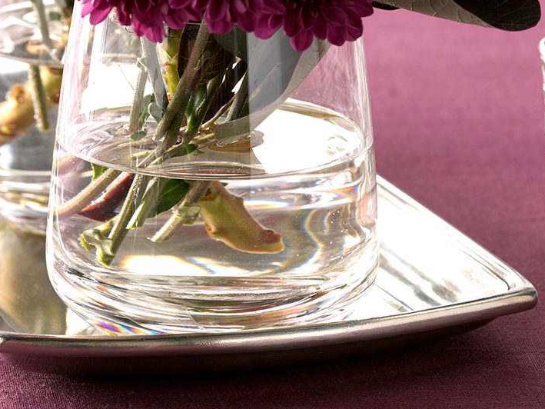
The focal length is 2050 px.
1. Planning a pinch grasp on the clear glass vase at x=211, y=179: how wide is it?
9.3cm
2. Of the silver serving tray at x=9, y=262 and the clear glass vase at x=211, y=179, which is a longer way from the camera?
The silver serving tray
